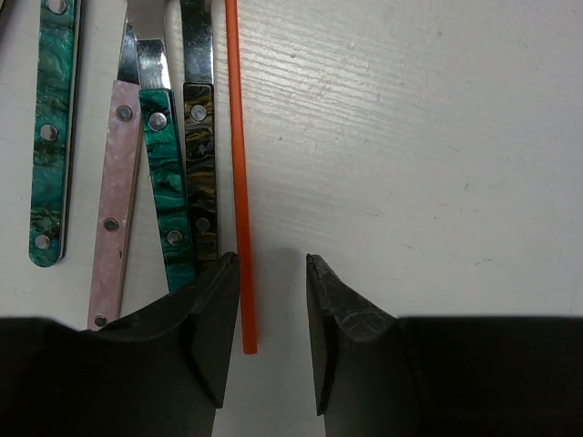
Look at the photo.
* **the spot at pixel (243, 296) depth from viewpoint:** 6.7 in
* **the spot at pixel (352, 369) distance from viewpoint:** 2.2 in
* **d(the spot at pixel (243, 296), the spot at pixel (347, 291)):** 3.1 in
* **the spot at pixel (413, 20) depth beyond the spot at pixel (319, 305):** 2.0 in
* **the spot at pixel (315, 151) depth value:** 6.3 in
